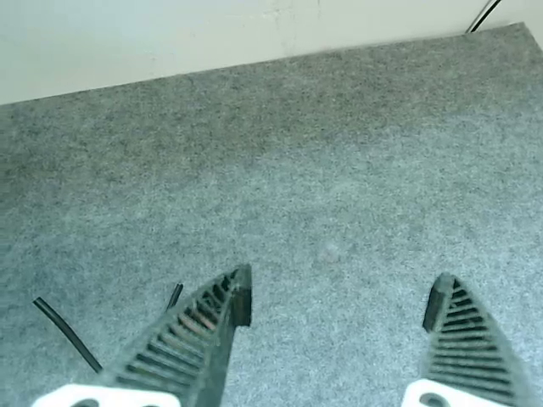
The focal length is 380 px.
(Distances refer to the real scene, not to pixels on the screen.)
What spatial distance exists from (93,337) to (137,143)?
16.4cm

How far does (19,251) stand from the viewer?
0.979 ft

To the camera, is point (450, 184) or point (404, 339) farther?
point (450, 184)

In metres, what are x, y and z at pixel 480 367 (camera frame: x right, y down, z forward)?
(0.044, 0.037, 0.085)

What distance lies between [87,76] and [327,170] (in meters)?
0.235

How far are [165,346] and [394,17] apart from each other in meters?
0.396

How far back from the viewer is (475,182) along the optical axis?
354 mm

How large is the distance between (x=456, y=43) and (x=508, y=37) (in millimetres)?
66

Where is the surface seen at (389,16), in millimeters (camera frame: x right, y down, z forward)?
(105, -187, 384)

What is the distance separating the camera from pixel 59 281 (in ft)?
0.959

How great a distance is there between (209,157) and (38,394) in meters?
0.217

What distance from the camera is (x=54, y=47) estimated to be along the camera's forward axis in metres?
0.315

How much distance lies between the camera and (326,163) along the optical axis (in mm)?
351

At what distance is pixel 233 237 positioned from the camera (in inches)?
12.45

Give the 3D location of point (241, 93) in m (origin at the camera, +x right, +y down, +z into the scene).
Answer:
(-0.041, -0.108, 0.374)

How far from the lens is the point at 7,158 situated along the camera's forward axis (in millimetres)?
328

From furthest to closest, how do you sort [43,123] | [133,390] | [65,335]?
[43,123], [65,335], [133,390]

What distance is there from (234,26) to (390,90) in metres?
0.165

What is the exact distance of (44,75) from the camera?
0.336 metres

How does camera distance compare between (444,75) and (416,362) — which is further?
(444,75)

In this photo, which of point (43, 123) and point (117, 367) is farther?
point (43, 123)

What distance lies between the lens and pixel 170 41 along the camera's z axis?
34.2cm

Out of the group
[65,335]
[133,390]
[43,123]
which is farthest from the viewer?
[43,123]
